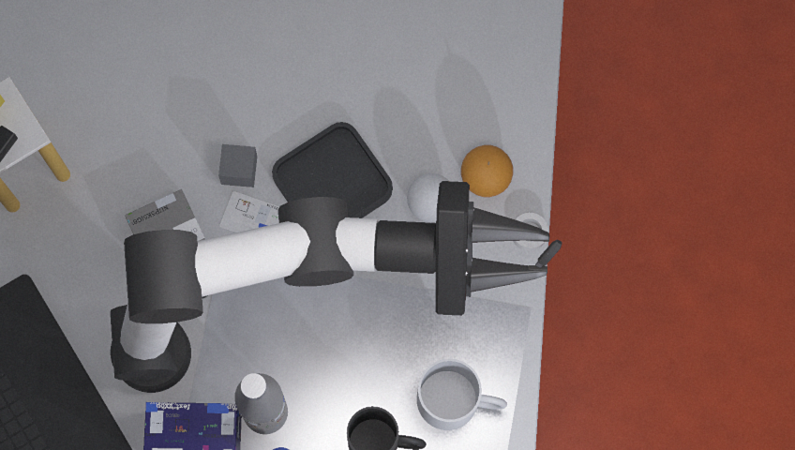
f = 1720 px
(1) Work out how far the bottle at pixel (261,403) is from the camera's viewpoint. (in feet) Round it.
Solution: Approximately 7 feet
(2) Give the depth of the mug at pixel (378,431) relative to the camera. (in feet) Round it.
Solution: Approximately 7 feet
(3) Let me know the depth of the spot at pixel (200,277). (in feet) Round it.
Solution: Approximately 6 feet
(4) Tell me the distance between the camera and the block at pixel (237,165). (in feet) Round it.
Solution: Approximately 8 feet
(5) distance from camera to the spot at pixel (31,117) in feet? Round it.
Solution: Approximately 7 feet
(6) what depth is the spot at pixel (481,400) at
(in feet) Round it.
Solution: Approximately 7 feet
